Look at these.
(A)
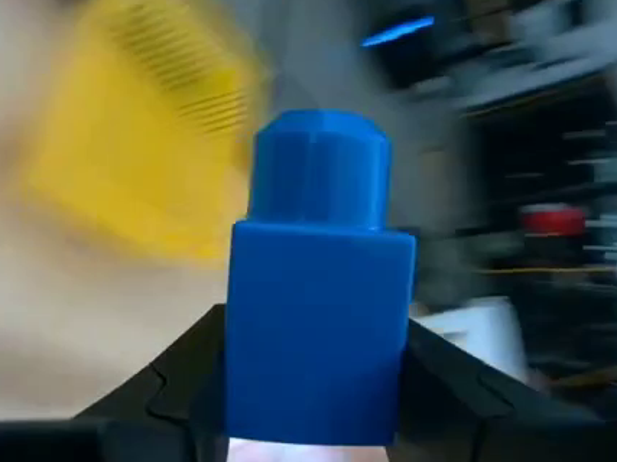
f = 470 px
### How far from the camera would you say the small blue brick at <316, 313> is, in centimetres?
8.0

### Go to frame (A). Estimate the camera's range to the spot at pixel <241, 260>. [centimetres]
7.9

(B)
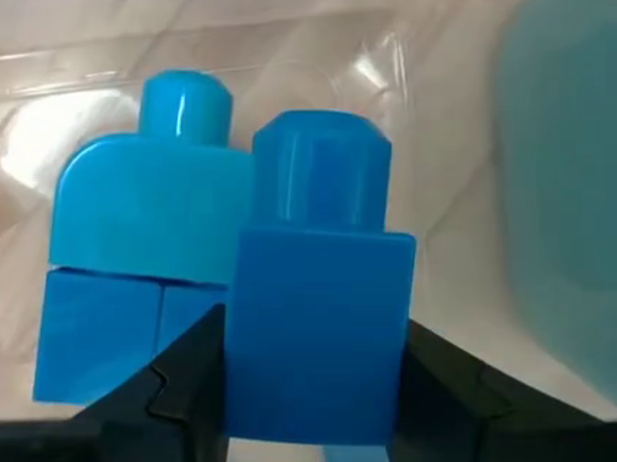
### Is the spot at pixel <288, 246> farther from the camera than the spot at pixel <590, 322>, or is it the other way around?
spot at pixel <590, 322>

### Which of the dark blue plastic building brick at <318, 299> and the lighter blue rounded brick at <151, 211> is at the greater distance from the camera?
lighter blue rounded brick

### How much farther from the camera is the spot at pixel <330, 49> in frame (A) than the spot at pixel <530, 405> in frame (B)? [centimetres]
280.7

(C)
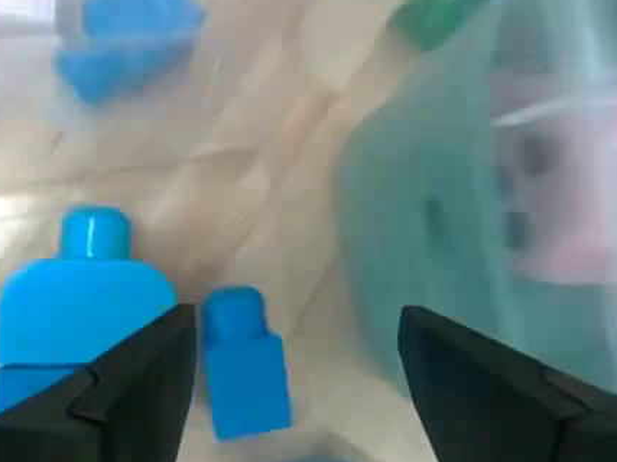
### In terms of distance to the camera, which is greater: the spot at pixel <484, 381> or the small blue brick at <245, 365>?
small blue brick at <245, 365>

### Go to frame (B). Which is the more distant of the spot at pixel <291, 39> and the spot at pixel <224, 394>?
spot at pixel <291, 39>

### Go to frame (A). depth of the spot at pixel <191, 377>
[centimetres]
6.7

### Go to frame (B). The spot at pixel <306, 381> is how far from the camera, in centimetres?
8.0

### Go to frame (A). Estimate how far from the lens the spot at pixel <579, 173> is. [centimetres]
405.7

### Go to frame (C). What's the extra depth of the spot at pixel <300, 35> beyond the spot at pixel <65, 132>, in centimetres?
4.5

